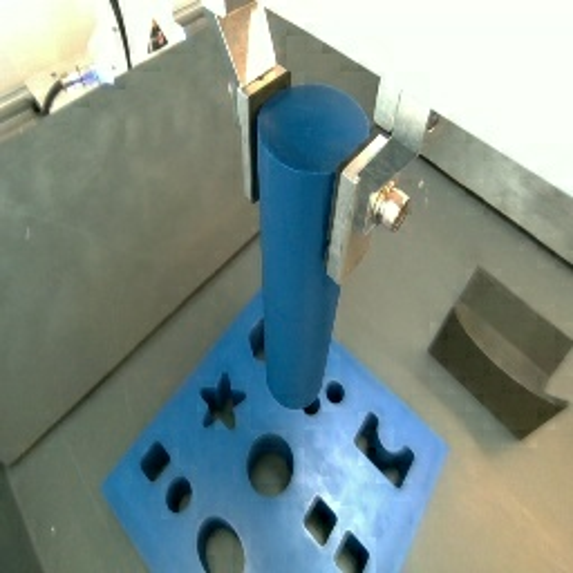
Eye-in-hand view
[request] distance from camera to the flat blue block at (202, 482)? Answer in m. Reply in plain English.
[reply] From the lens, the flat blue block at (202, 482) is about 0.311m away.
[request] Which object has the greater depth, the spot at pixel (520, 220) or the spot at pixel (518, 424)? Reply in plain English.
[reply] Comparing the spot at pixel (518, 424) and the spot at pixel (520, 220), the more distant object is the spot at pixel (520, 220).
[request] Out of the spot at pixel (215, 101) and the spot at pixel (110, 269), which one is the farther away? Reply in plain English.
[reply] Measured from the camera, the farther of the spot at pixel (215, 101) and the spot at pixel (110, 269) is the spot at pixel (215, 101).
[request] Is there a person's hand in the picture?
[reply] No, there is no hand in view.
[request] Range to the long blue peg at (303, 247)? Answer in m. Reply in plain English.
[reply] From the viewpoint of this photo, the long blue peg at (303, 247) is 0.130m away.
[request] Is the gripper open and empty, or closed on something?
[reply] Closed on something
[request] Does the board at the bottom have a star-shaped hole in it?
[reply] Yes, one of its holes is shaped like a star.
